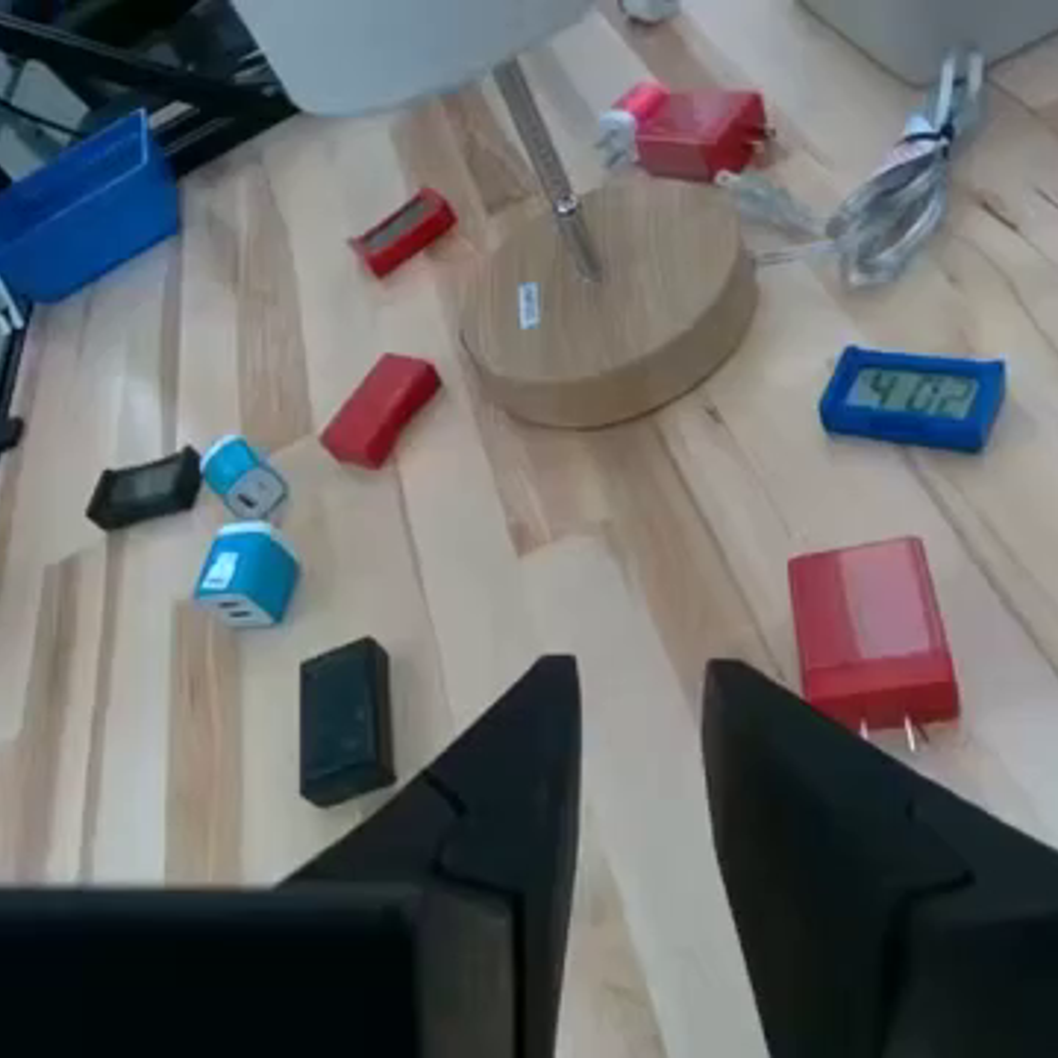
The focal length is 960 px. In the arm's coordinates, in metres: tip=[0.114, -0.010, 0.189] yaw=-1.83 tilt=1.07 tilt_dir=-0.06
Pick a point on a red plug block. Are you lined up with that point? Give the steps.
Red plug block: at (398, 383)
Going straight down, the gripper lands at: (856, 1043)
Gap right in the picture: about -0.165 m
Gap up in the picture: about 0.307 m
Picture right, in the arm's axes = (cos(yaw), sin(yaw)) = (cos(-1.83), sin(-1.83)) = (-0.256, -0.967)
Picture up, in the arm's axes = (-sin(yaw), cos(yaw)) = (0.967, -0.256)
Move = gap right * picture right + gap up * picture up = -0.165 * (-0.256, -0.967) + 0.307 * (0.967, -0.256) = (0.339, 0.081) m
Goal = tip + move = (0.114, -0.010) + (0.339, 0.081) = (0.453, 0.071) m
Length of the move = sqrt(0.339^2 + 0.081^2) = 0.349 m
Lined up (within 0.02 m)? 0.349 >= 0.02, so no
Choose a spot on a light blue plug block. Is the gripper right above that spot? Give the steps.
Light blue plug block: at (248, 574)
Going straight down, the gripper lands at: (856, 1043)
Gap right in the picture: about -0.220 m
Gap up in the picture: about 0.195 m
Picture right, in the arm's axes = (cos(yaw), sin(yaw)) = (cos(-1.83), sin(-1.83)) = (-0.256, -0.967)
Picture up, in the arm's axes = (-sin(yaw), cos(yaw)) = (0.967, -0.256)
Move = gap right * picture right + gap up * picture up = -0.220 * (-0.256, -0.967) + 0.195 * (0.967, -0.256) = (0.245, 0.163) m
Goal = tip + move = (0.114, -0.010) + (0.245, 0.163) = (0.359, 0.153) m
Length of the move = sqrt(0.245^2 + 0.163^2) = 0.294 m
Lined up (within 0.02 m)? 0.294 >= 0.02, so no
